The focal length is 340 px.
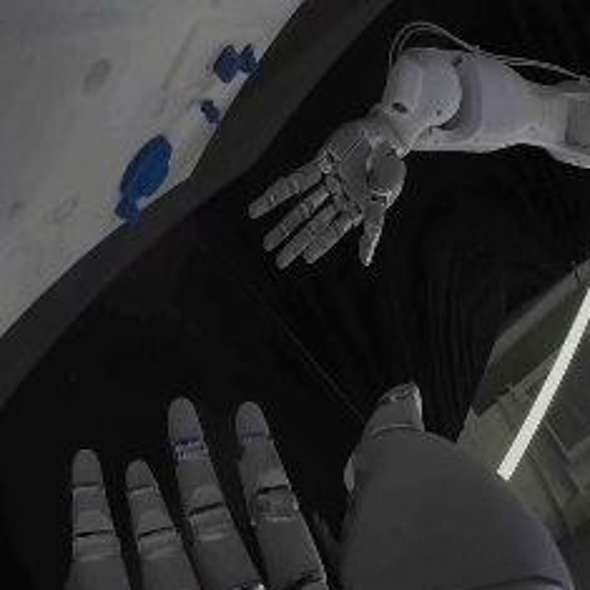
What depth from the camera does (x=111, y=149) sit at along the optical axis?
24.9 centimetres

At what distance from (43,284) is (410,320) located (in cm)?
118.7

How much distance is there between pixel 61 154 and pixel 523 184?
5.650 ft

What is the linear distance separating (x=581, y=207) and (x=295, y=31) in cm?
157.2

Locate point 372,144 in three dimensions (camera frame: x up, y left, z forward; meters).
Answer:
(0.133, -0.080, 0.355)

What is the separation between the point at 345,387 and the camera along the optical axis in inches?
43.03

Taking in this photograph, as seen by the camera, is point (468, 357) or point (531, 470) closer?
point (468, 357)

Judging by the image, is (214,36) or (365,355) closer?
(214,36)

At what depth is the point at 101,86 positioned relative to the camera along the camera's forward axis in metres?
0.179

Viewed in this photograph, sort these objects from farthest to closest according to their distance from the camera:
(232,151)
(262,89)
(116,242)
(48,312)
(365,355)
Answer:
(365,355) > (232,151) > (262,89) > (116,242) > (48,312)

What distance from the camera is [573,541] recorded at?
65.49 inches

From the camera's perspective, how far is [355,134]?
358 mm

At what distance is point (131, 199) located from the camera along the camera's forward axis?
32.6 centimetres

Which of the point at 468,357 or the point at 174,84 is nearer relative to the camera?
the point at 174,84

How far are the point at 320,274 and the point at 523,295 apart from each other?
1217 millimetres

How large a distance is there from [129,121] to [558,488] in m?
2.937

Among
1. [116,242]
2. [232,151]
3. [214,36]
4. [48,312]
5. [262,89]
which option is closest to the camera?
[214,36]

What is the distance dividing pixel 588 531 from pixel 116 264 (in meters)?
3.048

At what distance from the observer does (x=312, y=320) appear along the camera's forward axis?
39.99 inches

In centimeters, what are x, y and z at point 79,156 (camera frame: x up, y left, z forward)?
(8.3, 14.9, 21.0)

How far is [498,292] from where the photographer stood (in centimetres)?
150.9

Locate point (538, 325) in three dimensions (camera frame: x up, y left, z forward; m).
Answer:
(-0.118, -2.326, 2.728)

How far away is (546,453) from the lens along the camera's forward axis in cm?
206.1
